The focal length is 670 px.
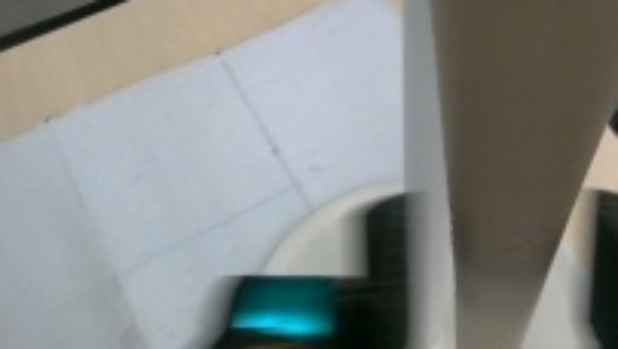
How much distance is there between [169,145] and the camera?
1.576 ft

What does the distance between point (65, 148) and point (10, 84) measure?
0.095m

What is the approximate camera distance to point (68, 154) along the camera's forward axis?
19.23 inches

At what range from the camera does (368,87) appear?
0.479 meters

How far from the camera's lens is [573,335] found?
0.359 metres

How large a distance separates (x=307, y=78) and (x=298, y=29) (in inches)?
1.84

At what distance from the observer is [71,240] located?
1.494 feet

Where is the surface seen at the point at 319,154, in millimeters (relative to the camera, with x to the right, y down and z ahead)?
(9, -13, 460)

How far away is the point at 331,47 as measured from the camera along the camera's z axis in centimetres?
50.3

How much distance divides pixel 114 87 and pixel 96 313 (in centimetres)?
18.3

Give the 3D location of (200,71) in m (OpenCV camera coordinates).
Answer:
(-0.075, -0.073, 0.508)

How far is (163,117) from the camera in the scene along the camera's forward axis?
49.2 cm

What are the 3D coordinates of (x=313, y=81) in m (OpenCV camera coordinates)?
(0.005, -0.066, 0.490)

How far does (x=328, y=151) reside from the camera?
460mm

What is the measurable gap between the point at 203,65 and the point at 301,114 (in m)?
0.085

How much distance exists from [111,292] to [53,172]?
0.331 feet

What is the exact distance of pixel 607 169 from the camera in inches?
17.32
